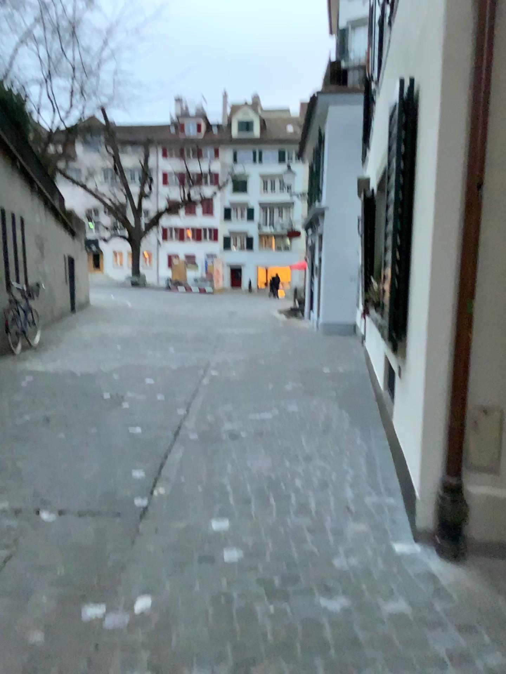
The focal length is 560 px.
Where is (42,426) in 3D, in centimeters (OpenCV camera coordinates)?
(-155, 72, 412)

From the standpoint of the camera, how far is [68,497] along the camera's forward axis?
3193mm

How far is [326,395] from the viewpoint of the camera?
4789 mm

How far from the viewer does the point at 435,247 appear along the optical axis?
8.41 feet

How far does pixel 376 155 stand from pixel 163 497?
2407 mm

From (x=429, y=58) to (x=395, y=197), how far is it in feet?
2.64

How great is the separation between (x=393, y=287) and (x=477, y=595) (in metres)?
1.65

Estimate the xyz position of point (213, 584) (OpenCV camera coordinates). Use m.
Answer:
(-0.16, 1.05, 2.30)

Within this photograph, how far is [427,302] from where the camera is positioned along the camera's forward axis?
8.57ft

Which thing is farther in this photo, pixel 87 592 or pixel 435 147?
pixel 435 147

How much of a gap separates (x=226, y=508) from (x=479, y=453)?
1355 millimetres

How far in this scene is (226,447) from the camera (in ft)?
13.1

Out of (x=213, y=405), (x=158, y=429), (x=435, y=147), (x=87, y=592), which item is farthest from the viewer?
(x=213, y=405)

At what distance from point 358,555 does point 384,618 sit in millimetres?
436

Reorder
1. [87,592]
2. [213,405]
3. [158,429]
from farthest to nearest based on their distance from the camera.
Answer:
[213,405] > [158,429] > [87,592]

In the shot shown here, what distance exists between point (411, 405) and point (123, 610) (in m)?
1.59

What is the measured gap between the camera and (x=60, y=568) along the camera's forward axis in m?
2.46

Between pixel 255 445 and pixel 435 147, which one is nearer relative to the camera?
pixel 435 147

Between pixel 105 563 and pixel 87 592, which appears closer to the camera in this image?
pixel 87 592

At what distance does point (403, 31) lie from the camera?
3.12m

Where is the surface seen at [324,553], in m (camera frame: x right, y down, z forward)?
(0.33, 1.02, 2.54)

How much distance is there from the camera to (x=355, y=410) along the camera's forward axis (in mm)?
4535

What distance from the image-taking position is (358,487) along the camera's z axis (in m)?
3.34
